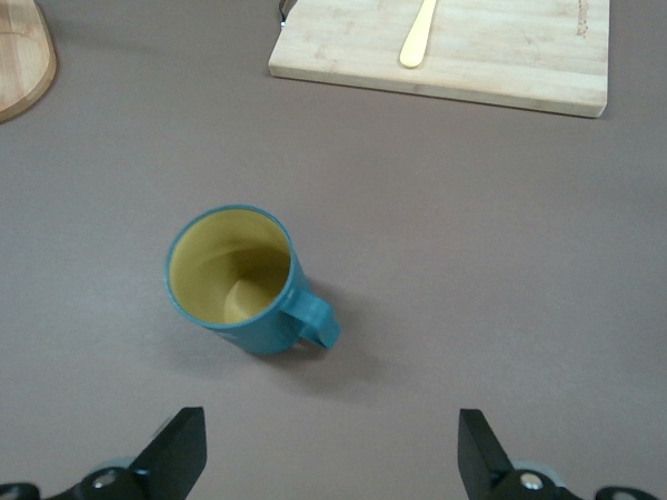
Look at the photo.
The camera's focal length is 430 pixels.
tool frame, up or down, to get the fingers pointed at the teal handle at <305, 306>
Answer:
up
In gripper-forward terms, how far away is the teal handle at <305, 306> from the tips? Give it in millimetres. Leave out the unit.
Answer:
104
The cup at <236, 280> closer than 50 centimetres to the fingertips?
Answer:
yes
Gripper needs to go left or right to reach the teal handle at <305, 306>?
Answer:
left
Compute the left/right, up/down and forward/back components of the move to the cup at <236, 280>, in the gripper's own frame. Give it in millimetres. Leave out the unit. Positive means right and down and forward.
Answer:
(-88, -39, 184)
